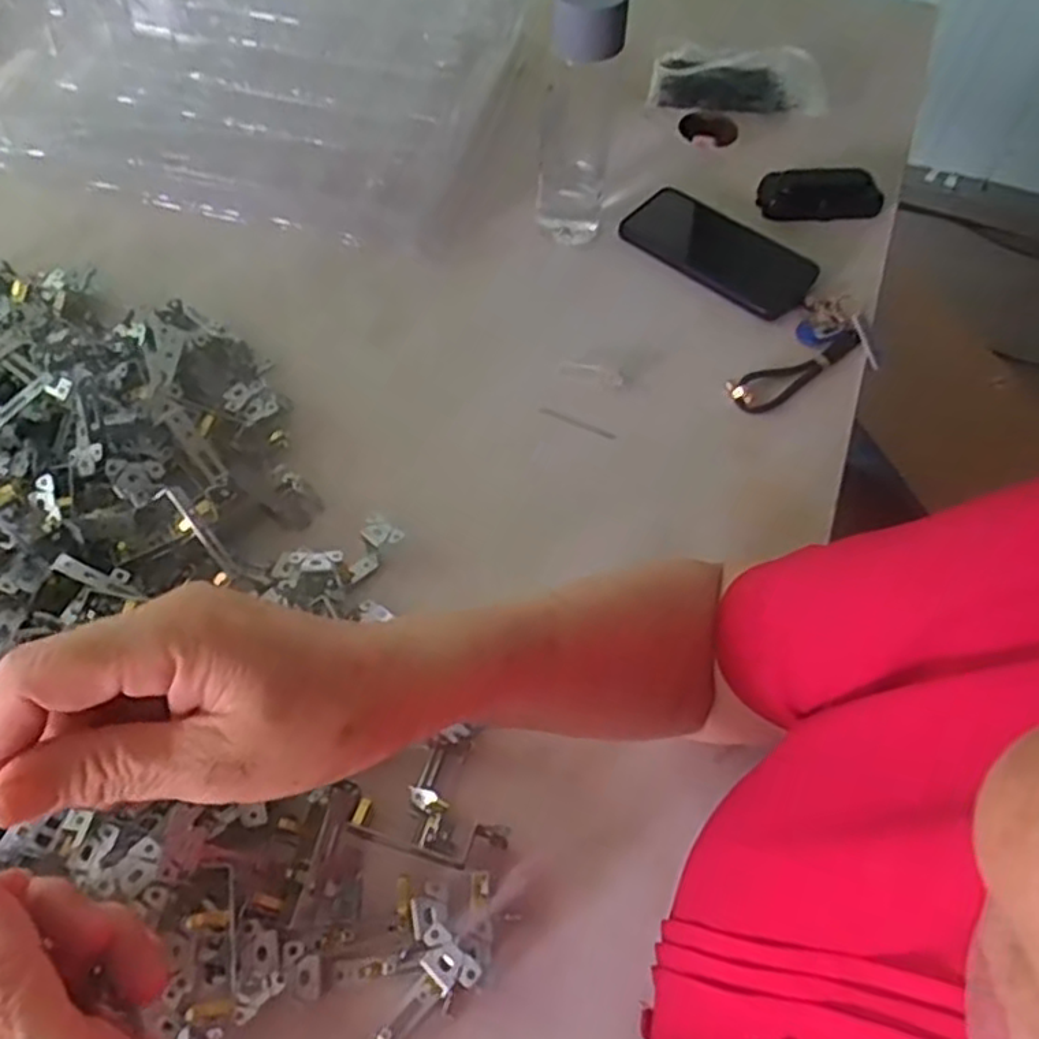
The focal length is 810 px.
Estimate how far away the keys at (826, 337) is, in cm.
64.7
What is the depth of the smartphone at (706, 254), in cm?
70.9
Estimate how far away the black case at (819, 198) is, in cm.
74.9
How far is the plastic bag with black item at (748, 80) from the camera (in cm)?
84.1
